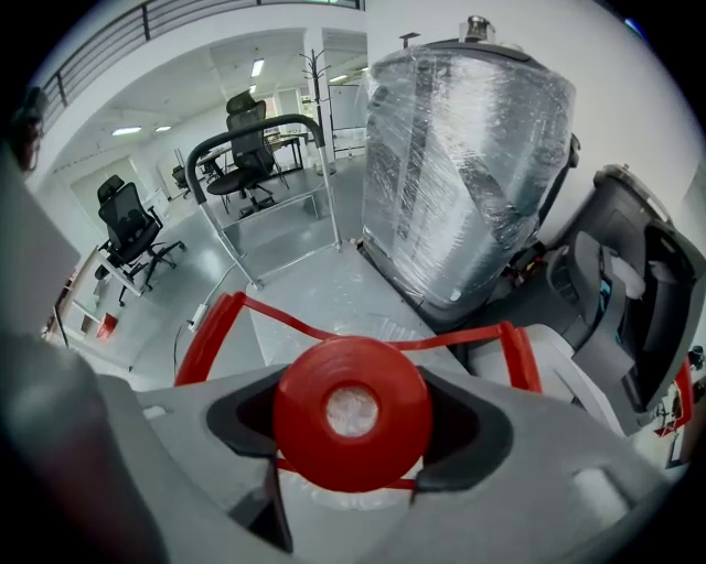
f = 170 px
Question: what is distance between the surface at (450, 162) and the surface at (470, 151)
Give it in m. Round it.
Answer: Roughly 0.06 m.

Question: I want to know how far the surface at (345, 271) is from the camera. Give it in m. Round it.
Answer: Roughly 0.80 m.

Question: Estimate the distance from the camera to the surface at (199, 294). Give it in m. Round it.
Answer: Roughly 1.04 m.

